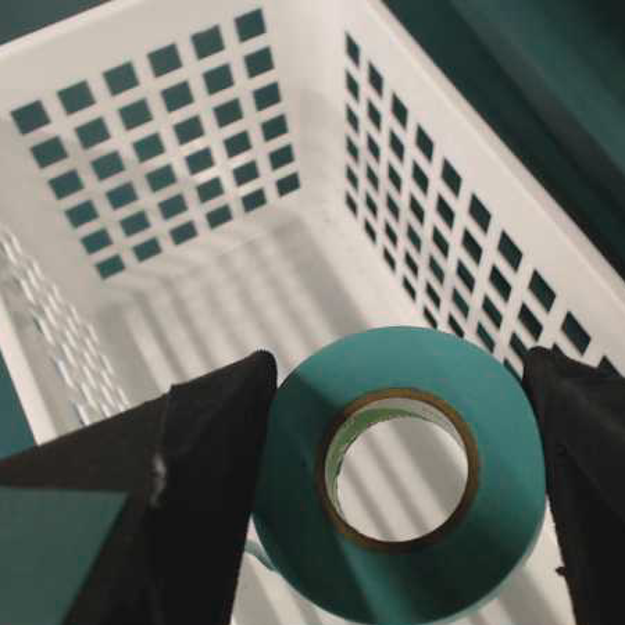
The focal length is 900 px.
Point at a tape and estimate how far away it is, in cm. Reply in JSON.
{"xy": [378, 375], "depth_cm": 15.1}
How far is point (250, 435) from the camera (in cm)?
13.5
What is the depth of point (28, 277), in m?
0.279
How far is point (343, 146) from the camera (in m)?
0.340
